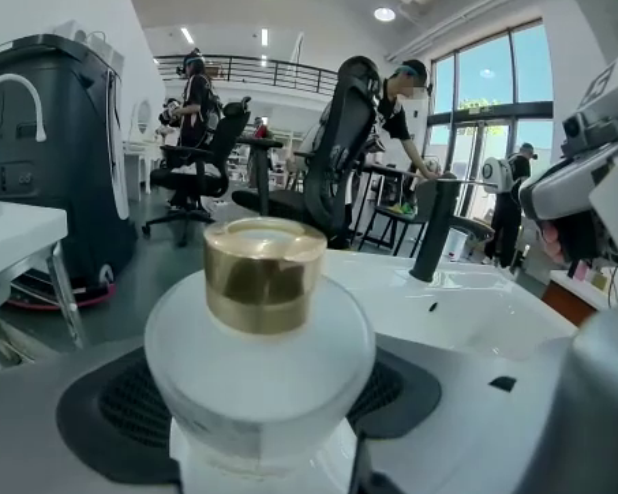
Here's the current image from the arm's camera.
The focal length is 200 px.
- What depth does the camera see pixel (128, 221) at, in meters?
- 0.843 m
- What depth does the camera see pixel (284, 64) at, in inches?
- 168.5 in
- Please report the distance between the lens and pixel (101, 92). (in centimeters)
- 40.5 cm
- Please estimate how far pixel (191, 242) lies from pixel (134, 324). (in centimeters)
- 83.7 cm
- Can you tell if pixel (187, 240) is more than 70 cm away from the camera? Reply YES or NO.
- YES
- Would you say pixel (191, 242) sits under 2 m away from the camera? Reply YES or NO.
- YES
